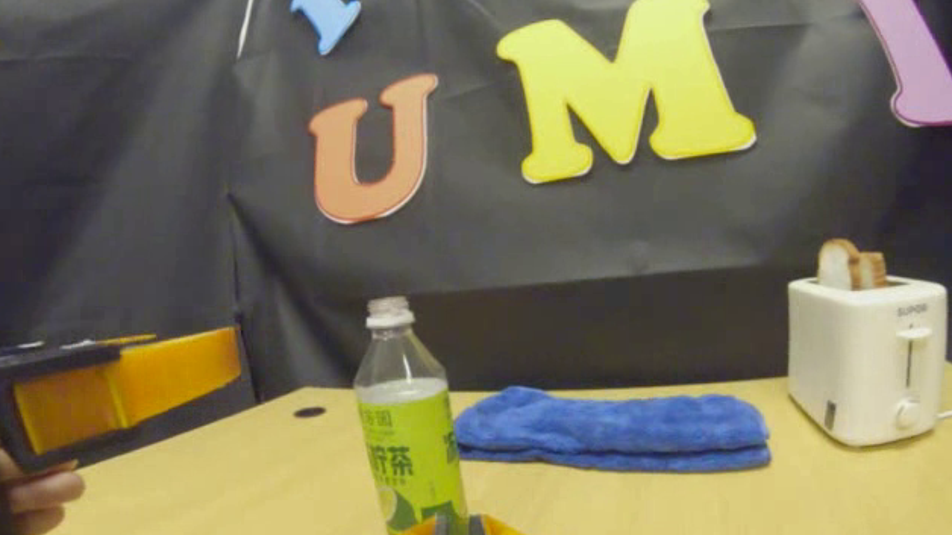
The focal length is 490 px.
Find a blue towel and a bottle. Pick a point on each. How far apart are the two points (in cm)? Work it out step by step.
Blue towel: pixel (664, 432), depth: about 40.9 cm
Bottle: pixel (402, 394), depth: about 27.8 cm
Gap across the image: about 23.4 cm
Depth gap = 40.9 - 27.8 = 13.1 cm
Total distance = sqrt(gap across the image^2 + depth gap^2) = sqrt(23.4^2 + 13.1^2) = 26.8 cm
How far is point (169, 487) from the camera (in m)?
0.458
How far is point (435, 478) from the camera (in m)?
0.278
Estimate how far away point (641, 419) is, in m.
0.452
